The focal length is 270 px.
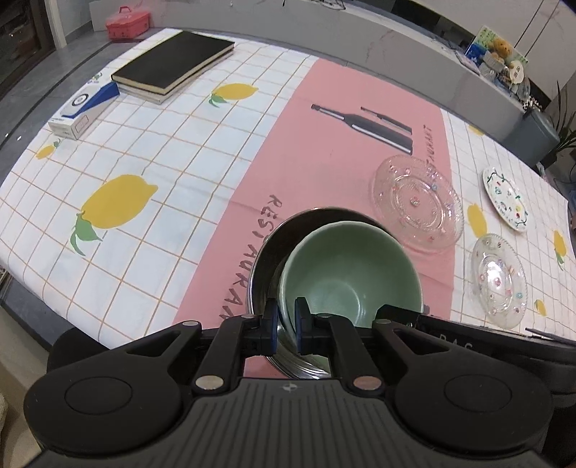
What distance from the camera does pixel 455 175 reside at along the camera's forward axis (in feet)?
1.271

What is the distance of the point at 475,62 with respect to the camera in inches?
41.99

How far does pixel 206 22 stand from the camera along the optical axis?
1176 mm

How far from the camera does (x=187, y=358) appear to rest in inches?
3.03

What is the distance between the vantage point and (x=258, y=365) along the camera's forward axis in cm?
22.4

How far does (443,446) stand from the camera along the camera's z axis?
0.113 ft

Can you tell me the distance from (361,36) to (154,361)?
1575mm

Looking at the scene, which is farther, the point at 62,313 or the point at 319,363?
the point at 62,313

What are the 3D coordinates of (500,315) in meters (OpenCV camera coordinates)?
(0.311, 0.109, 0.292)

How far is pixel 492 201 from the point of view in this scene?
36.8 centimetres

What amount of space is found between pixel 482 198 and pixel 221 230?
1.404 feet

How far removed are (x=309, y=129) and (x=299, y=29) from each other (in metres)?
1.271

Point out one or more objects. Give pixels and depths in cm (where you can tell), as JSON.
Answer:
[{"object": "green bowl", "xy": [349, 274], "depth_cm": 19.0}, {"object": "steel bowl", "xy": [265, 266]}, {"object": "blue-and-white box", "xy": [85, 110], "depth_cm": 28.6}, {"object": "black book", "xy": [173, 65], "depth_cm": 35.7}, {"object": "lemon-print tablecloth", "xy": [144, 151], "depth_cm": 30.3}]

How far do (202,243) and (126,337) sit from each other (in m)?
0.126

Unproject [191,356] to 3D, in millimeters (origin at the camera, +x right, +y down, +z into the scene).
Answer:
(-33, 39, 80)

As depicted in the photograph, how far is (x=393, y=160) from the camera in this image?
14.46 inches

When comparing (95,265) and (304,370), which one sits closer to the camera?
(304,370)

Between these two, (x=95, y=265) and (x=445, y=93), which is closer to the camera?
(x=95, y=265)
